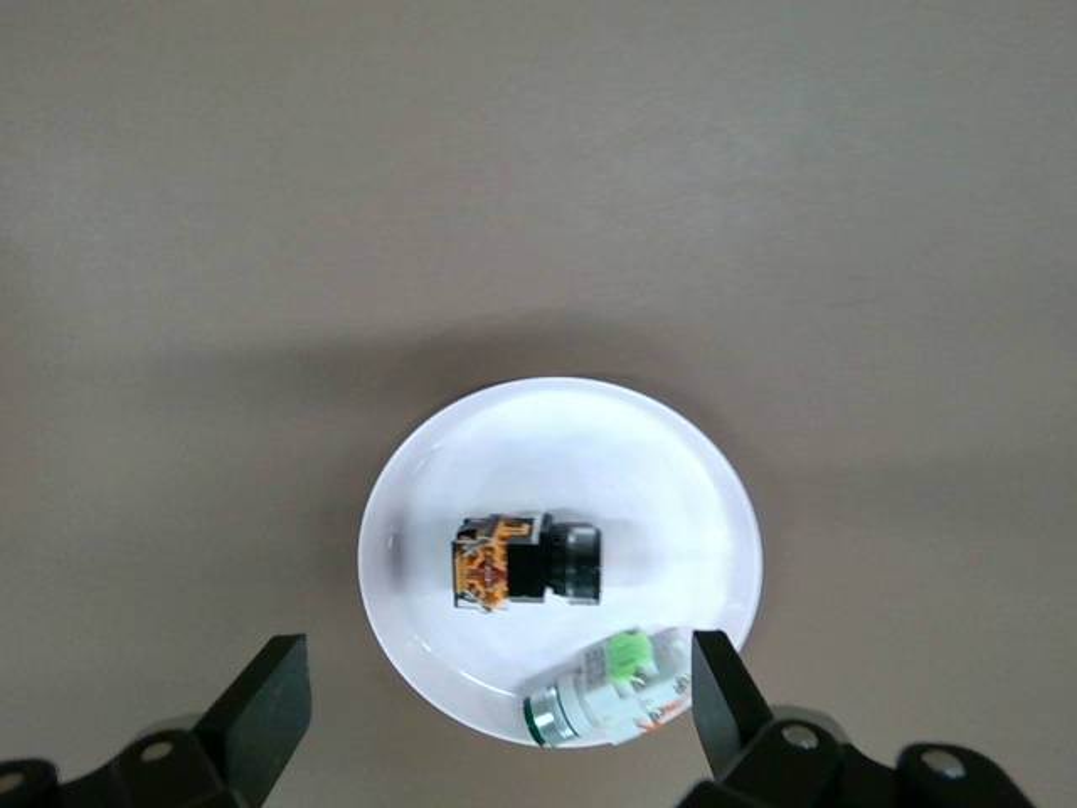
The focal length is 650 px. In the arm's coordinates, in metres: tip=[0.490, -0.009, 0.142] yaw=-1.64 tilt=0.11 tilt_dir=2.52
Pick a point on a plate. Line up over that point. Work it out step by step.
Plate: pixel (584, 450)
Spot straight below the gripper: (533, 469)
Gap right in the picture: about 0.024 m
Gap up in the picture: about 0.010 m
Picture right, in the arm's axes = (cos(yaw), sin(yaw)) = (cos(-1.64), sin(-1.64)) = (-0.069, -0.998)
Picture up, in the arm's axes = (-sin(yaw), cos(yaw)) = (0.998, -0.069)
Move = gap right * picture right + gap up * picture up = 0.024 * (-0.069, -0.998) + 0.010 * (0.998, -0.069) = (0.008, -0.025) m
New position = tip + move = (0.490, -0.009) + (0.008, -0.025) = (0.498, -0.034) m
Distance to move = sqrt(0.008^2 + (-0.025)^2) = 0.026 m
Lined up already (within 0.02 m)? 0.026 >= 0.02, so no
